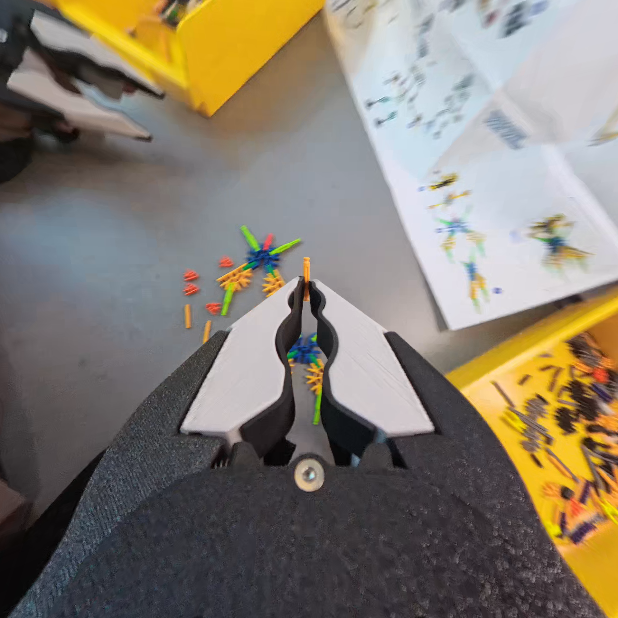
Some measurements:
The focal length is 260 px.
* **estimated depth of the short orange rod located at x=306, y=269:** 150 millimetres
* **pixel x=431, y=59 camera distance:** 271 millimetres
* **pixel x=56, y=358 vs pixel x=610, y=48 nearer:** pixel x=610, y=48
